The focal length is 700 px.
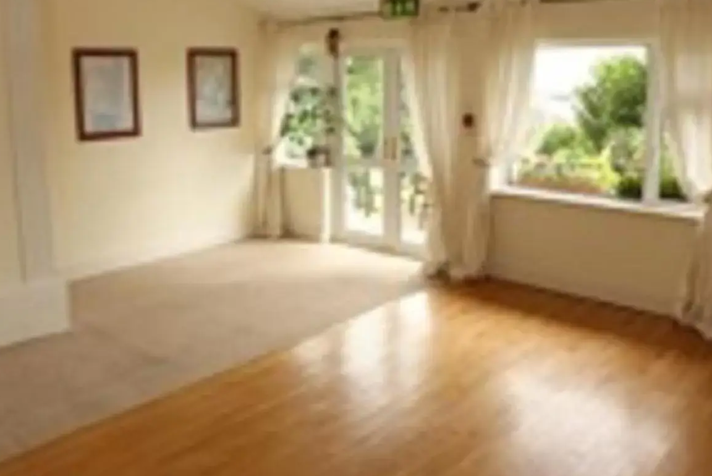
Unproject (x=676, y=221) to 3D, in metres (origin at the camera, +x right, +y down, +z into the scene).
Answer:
(2.11, -0.12, 4.60)

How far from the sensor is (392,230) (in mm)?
6435

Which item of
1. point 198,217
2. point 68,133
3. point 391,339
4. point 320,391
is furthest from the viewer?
point 198,217

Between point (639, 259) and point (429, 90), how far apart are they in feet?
6.68

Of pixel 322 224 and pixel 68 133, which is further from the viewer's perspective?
pixel 322 224

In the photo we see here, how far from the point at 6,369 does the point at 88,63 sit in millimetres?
2601

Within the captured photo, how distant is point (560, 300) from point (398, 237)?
1753 mm

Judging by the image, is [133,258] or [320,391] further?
[133,258]

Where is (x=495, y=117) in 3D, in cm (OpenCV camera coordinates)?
(106, -93, 522)

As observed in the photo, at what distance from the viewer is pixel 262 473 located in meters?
2.97

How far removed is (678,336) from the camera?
4.43 metres

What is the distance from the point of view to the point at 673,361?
13.3 ft

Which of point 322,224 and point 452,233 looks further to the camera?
point 322,224

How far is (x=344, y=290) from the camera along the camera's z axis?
5.32 m

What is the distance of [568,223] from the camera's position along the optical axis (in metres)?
5.14

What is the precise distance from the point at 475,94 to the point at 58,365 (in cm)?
350

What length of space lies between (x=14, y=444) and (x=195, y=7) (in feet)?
13.7

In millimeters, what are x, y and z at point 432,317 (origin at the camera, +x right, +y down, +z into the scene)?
(519, 517, 4773)

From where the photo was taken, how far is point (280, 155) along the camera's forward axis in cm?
699

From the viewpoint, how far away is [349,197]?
22.2 feet

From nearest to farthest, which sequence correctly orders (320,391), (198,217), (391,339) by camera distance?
(320,391) → (391,339) → (198,217)

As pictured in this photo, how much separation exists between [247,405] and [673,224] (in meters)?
2.99

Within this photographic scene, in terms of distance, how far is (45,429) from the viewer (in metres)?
3.29
